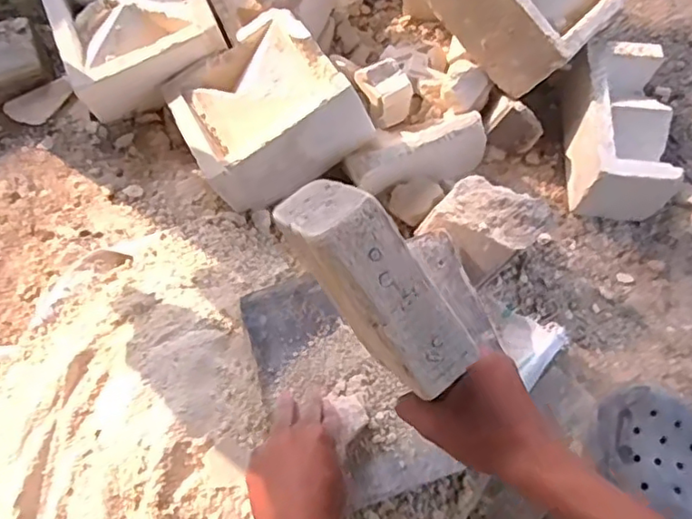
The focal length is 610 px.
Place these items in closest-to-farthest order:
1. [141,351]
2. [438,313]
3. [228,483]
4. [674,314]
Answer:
1. [438,313]
2. [228,483]
3. [141,351]
4. [674,314]

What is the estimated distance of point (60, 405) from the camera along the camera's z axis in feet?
2.02

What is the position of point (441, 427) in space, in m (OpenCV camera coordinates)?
(0.065, 0.116, 0.420)

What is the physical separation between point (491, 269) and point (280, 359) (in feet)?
0.83

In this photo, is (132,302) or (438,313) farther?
(132,302)

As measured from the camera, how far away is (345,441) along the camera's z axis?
1.902 ft

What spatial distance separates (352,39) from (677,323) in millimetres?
571

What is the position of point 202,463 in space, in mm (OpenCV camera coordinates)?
(-136, 193, 580)

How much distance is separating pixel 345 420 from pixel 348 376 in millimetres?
50

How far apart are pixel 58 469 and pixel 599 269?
0.64 meters

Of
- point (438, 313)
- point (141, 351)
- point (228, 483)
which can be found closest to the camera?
point (438, 313)

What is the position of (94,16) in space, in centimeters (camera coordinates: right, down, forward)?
(-33.0, -31.9, 80.3)

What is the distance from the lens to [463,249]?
0.69 m

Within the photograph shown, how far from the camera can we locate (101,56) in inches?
30.37

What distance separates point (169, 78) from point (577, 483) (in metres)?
0.66

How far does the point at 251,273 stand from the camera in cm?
69.9

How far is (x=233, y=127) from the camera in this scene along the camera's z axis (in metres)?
0.74

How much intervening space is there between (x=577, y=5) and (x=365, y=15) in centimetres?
30.8

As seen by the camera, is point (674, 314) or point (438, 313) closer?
point (438, 313)

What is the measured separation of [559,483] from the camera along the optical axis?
1.266 ft

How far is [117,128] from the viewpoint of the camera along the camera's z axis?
0.84 metres

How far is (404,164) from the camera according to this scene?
2.419 ft

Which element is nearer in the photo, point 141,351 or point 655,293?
point 141,351
